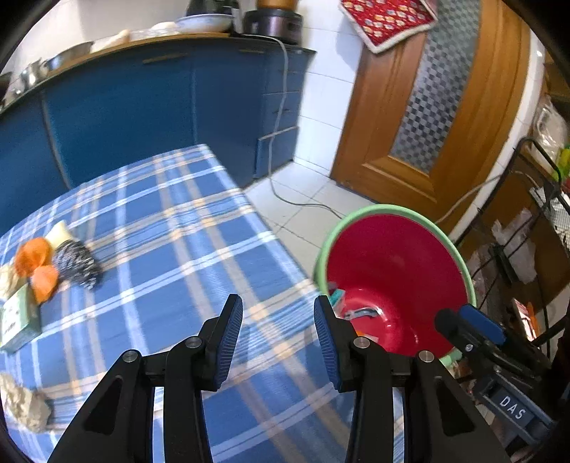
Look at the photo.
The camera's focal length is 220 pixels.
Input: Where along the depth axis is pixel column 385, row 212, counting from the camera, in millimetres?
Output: Approximately 311 millimetres.
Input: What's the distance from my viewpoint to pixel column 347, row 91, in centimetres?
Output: Maybe 95.8 centimetres.
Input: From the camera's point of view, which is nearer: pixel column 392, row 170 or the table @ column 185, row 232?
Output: The nearer one is the table @ column 185, row 232.
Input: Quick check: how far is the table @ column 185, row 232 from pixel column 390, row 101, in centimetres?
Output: Somewhere around 111.6 centimetres.
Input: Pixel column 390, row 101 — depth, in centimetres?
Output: Maybe 81.8 centimetres.
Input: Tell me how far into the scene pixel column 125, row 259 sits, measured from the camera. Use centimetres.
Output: I'd say 18.9 centimetres.
